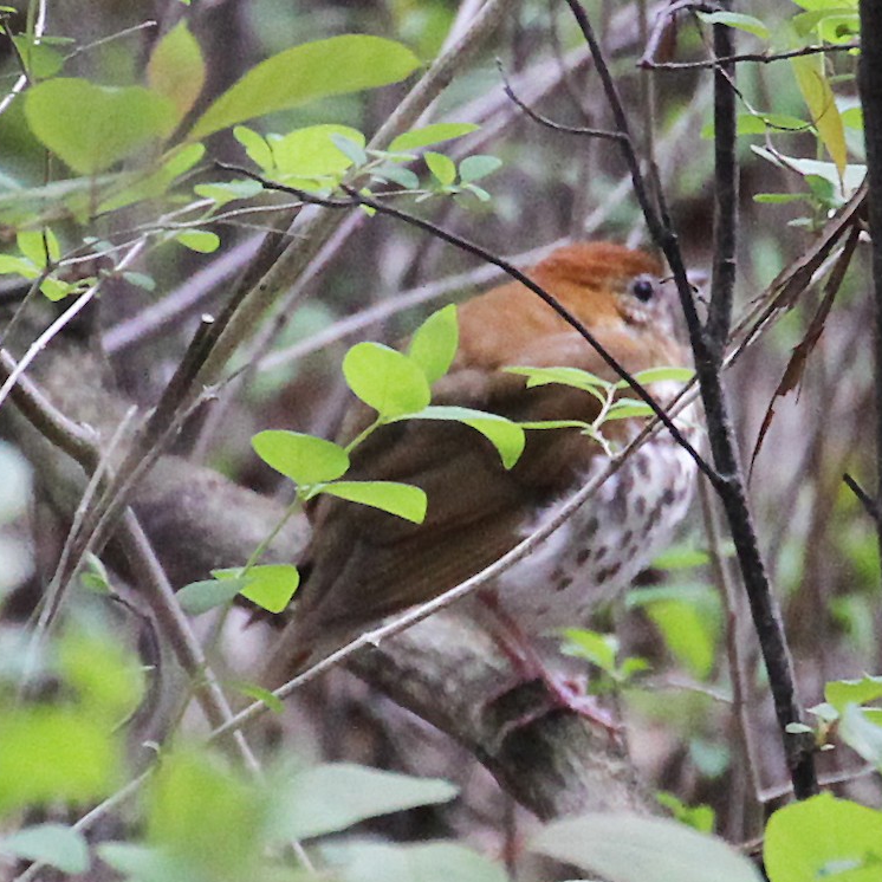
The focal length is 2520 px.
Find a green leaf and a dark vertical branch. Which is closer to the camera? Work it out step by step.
Green leaf: at (652, 855), depth: about 58.5 cm
Dark vertical branch: at (728, 433), depth: about 75.2 cm
Compare the depths: 58.5 < 75.2
Closer: green leaf
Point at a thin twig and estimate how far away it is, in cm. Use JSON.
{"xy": [504, 268], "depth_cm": 74.8}
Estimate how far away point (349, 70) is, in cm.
64.5
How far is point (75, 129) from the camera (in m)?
0.625
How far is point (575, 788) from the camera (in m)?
1.119
